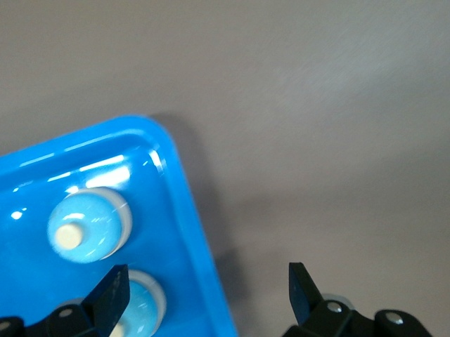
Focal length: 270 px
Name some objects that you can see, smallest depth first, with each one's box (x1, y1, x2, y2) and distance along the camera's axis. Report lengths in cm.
1. light blue lidded jar: [47, 187, 132, 263], 21.2 cm
2. blue plastic tray: [0, 117, 237, 337], 24.0 cm

